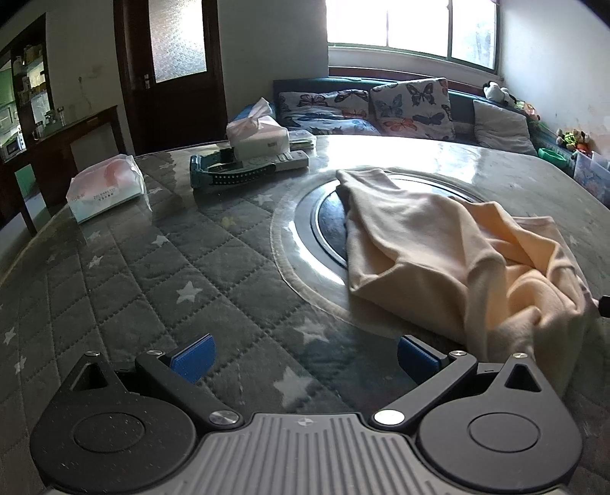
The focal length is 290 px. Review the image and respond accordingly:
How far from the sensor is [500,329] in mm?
127

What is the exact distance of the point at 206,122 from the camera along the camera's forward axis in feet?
6.566

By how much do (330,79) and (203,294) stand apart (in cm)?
200.3

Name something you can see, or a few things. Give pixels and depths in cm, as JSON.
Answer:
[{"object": "dark inset disc", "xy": [328, 224], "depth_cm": 29.7}, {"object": "tissue box", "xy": [257, 133], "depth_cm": 40.2}, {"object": "pale peach garment", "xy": [449, 247], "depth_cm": 23.3}, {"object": "tissue pack", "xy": [105, 189], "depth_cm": 33.1}]

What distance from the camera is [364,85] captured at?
5.546 ft

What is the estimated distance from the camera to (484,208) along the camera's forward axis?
0.266m

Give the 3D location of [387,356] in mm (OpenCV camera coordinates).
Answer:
(53, 59, 174)

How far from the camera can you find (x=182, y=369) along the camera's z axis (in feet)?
0.330

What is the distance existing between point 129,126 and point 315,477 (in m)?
2.636

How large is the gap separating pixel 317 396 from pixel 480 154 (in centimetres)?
62.4

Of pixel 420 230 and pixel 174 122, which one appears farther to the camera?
pixel 174 122

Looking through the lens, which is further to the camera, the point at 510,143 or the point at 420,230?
the point at 510,143

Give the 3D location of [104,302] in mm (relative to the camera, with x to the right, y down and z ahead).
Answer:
(-187, 33, 213)

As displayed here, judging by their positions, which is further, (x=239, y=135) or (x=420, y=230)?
(x=239, y=135)

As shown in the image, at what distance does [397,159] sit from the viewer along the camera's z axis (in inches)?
17.70

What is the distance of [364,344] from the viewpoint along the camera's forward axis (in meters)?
0.183

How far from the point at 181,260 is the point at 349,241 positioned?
161 mm

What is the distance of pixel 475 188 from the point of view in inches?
14.70
